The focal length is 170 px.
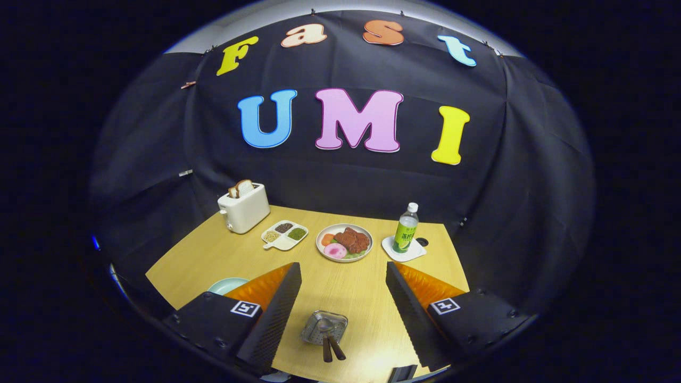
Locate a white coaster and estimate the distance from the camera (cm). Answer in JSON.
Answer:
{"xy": [412, 252], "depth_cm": 55.7}

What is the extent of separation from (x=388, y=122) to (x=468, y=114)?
1.306 ft

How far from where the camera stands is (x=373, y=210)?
84.8cm

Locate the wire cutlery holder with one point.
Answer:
[323,325]

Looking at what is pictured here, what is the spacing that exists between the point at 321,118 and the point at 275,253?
2.073 ft

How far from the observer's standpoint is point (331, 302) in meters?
0.381

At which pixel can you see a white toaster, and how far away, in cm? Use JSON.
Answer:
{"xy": [243, 213], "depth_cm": 62.6}

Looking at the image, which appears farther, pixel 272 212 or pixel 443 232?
pixel 272 212

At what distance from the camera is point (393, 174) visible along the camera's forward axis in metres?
0.742

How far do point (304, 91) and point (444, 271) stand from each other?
955mm

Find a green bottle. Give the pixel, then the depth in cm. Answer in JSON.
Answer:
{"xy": [406, 229], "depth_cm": 49.0}

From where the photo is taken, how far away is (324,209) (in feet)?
2.884

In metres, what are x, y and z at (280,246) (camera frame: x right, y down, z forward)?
(-0.234, 0.199, 0.586)

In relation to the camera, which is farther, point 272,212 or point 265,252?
point 272,212

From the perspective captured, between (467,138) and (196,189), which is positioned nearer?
(467,138)

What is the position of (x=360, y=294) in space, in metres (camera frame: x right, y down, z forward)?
(0.044, 0.300, 0.408)

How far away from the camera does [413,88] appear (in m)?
0.535

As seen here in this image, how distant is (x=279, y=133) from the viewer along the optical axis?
0.706 m

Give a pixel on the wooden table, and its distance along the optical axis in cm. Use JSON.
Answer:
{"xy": [213, 260], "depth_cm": 46.3}

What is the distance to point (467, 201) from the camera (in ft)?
2.486

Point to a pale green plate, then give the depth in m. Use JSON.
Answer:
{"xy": [227, 285], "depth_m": 0.367}

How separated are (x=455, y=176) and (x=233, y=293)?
34.78 inches

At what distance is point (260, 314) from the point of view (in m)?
0.063
